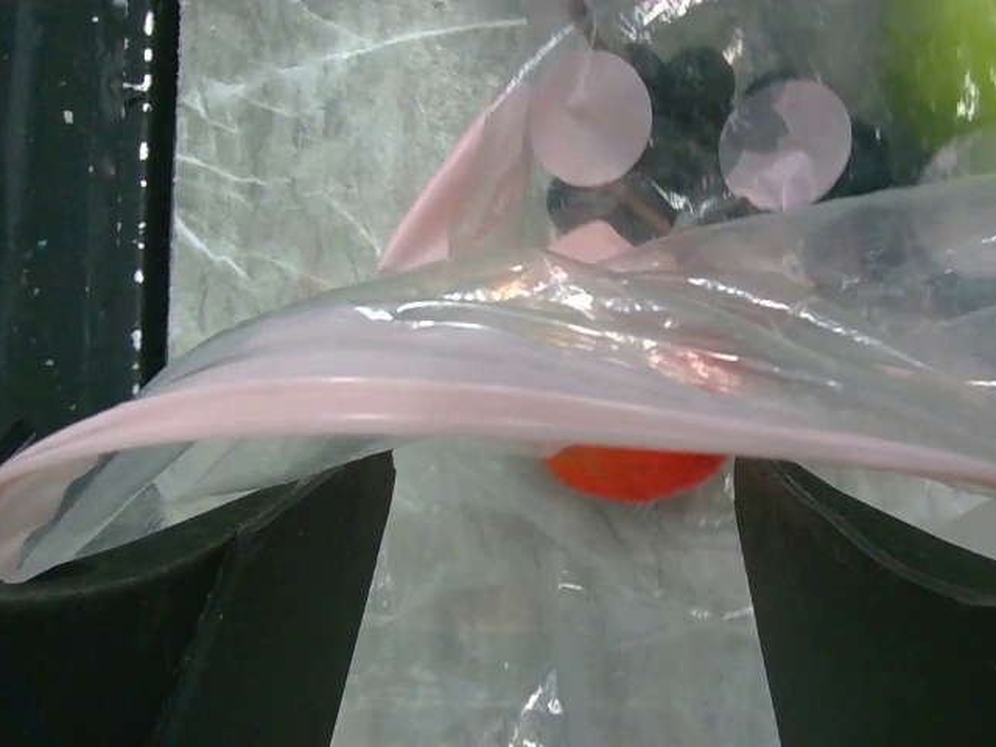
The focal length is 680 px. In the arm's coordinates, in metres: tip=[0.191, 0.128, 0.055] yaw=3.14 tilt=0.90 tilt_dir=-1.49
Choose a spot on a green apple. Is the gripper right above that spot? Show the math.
Green apple: pixel (985, 63)
Spot straight below the gripper: (575, 443)
Error right in the picture ~ 0.106 m
Error up in the picture ~ 0.097 m
Picture right, in the arm's axes = (cos(yaw), sin(yaw)) = (cos(3.14), sin(3.14)) = (-1.000, 0.002)
Picture up, in the arm's axes = (-sin(yaw), cos(yaw)) = (-0.002, -1.000)
Move = error right * picture right + error up * picture up = 0.106 * (-1.000, 0.002) + 0.097 * (-0.002, -1.000) = (-0.106, -0.097) m
Goal = tip + move = (0.191, 0.128) + (-0.106, -0.097) = (0.085, 0.031) m
Distance to move = sqrt((-0.106)**2 + (-0.097)**2) = 0.144 m
Lined up (within 0.02 m)? 0.144 >= 0.02, so no
